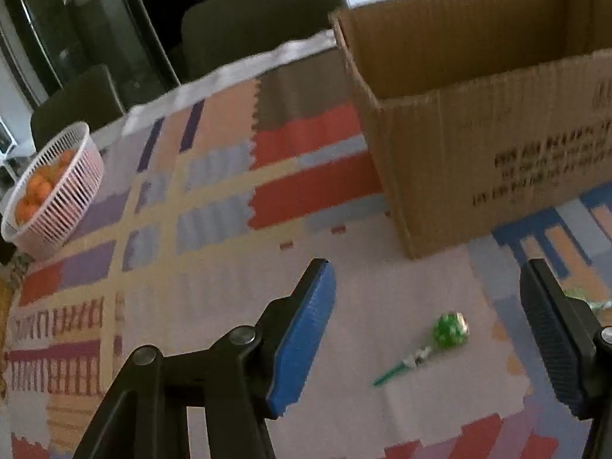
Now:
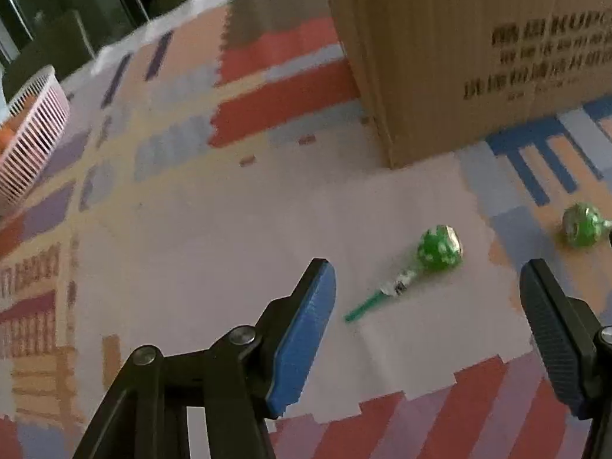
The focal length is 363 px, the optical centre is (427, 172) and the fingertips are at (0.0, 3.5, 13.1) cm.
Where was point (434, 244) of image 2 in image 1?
[446, 327]
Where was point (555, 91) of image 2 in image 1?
[552, 189]
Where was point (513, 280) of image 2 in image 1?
[511, 353]
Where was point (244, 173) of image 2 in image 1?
[283, 256]
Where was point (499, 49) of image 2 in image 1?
[500, 168]
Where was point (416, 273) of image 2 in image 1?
[431, 348]
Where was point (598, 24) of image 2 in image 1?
[589, 135]
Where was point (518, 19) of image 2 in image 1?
[517, 144]
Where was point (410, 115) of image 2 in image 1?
[427, 222]
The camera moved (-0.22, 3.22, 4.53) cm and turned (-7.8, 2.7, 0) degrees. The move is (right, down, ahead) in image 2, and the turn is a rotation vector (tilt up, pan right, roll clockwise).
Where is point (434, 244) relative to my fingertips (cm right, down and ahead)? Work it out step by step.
Match in image 1: (446, 327)
Lens distortion: too large to triangulate
Depth: about 18.5 cm
Right of the camera = (x - centre x) * depth / focal length = (434 - 427) * 18.5 / 363 = 0.4 cm
Down from the camera = (y - centre y) * depth / focal length = (244 - 172) * 18.5 / 363 = 3.7 cm
From the fingertips = (right, down, depth) - fingertips = (0.4, 3.7, 18.5) - (0.0, 3.5, 13.1) = (0.4, 0.2, 5.4) cm
Between the fingers? no
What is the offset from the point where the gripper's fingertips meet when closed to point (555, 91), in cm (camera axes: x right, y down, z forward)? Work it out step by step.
Match in image 1: (552, 189)
Lens distortion: too large to triangulate
Depth: about 23.3 cm
Right of the camera: about 8.8 cm
Down from the camera: about -5.6 cm
From the fingertips = (right, down, depth) - fingertips = (8.8, -5.6, 23.3) - (0.0, 3.5, 13.1) = (8.8, -9.1, 10.2) cm
Between the fingers? no
